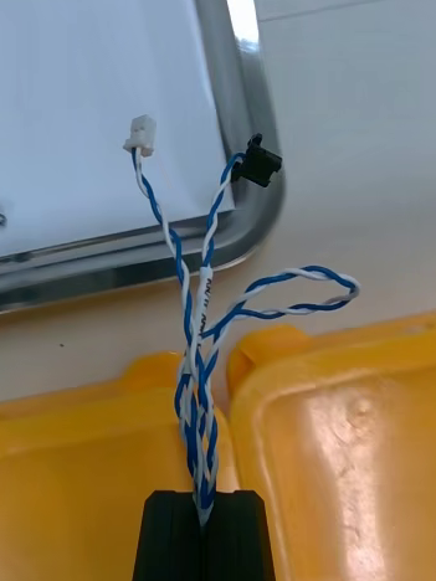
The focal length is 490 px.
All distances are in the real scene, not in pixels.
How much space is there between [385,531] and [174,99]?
275 millimetres

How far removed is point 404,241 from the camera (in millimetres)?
265

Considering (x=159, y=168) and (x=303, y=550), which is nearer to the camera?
(x=159, y=168)

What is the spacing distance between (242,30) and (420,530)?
0.295 metres

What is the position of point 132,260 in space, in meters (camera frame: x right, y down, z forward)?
(-0.040, -0.014, 0.230)

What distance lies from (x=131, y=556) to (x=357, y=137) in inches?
10.56

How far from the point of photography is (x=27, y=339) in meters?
0.262

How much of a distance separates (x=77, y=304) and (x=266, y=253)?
0.341 feet

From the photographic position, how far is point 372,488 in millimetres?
293

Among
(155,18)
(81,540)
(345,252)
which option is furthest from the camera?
(81,540)

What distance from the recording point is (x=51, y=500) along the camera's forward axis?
280 mm

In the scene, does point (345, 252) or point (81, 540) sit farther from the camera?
point (81, 540)

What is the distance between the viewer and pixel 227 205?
0.805 feet

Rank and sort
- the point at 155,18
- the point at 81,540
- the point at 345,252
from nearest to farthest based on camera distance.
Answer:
1. the point at 155,18
2. the point at 345,252
3. the point at 81,540

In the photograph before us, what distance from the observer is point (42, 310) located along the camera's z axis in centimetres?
25.9

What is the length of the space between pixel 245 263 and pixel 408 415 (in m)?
0.129

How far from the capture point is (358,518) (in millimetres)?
296

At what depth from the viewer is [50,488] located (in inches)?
10.94

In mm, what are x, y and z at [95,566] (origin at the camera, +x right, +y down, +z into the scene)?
(-72, 162, 290)

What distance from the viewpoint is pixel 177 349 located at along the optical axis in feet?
0.883

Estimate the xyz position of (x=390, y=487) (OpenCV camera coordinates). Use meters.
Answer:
(0.101, 0.115, 0.293)

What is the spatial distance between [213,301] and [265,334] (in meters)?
0.033

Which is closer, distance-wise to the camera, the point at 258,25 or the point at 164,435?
the point at 258,25
